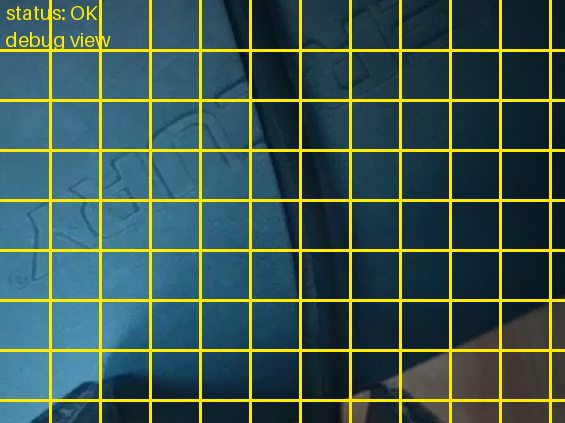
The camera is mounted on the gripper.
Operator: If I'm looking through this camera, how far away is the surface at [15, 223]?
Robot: Roughly 14.7 centimetres from the viewpoint.
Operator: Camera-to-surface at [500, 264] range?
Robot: Roughly 13.6 centimetres.
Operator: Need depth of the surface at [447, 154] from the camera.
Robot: It's about 13.6 centimetres away.
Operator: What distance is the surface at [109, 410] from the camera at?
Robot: Roughly 13.4 centimetres from the viewpoint.
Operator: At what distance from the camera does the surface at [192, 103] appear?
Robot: It's roughly 14.1 centimetres from the lens.
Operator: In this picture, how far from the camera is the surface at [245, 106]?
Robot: 14.0 centimetres, roughly.
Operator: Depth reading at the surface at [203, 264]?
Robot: The depth is 14.3 centimetres.
